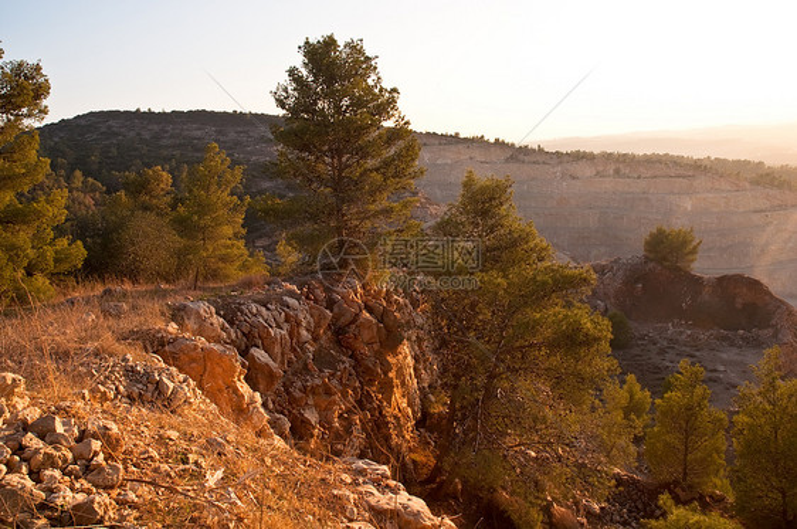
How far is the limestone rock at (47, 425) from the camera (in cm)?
404.3
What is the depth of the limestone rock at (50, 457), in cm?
369.5
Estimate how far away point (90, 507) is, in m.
3.363
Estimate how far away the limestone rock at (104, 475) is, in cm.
376.0
